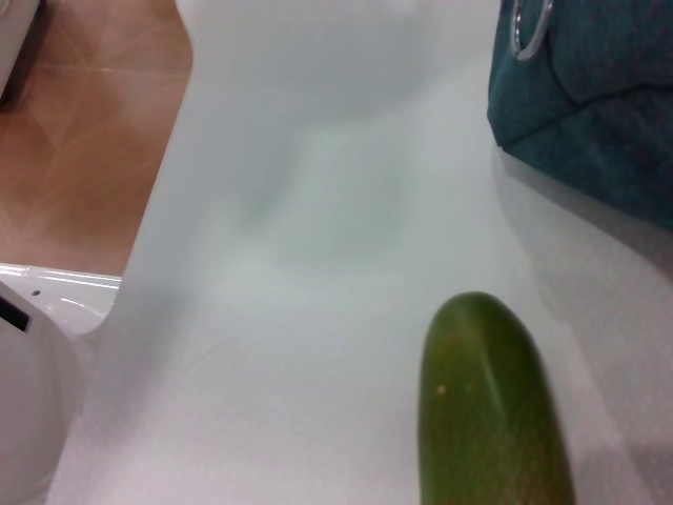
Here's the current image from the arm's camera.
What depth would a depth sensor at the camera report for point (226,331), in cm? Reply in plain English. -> Point (226,331) has a depth from the camera of 24.7 centimetres.
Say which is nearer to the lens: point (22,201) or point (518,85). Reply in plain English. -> The nearer to the camera, of point (22,201) and point (518,85), is point (518,85).
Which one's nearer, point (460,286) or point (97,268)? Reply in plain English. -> Between point (460,286) and point (97,268), the one closer to the camera is point (460,286).
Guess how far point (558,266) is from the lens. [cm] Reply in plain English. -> The depth of point (558,266) is 23.8 centimetres.
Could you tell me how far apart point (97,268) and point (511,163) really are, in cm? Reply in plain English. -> As the crow flies, point (97,268) to point (511,163) is 120.2 centimetres.
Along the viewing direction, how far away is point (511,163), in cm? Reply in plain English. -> From where the picture was taken, point (511,163) is about 25.9 centimetres away.
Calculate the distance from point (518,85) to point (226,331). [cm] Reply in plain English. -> Taking depth into account, point (518,85) and point (226,331) are 13.8 centimetres apart.
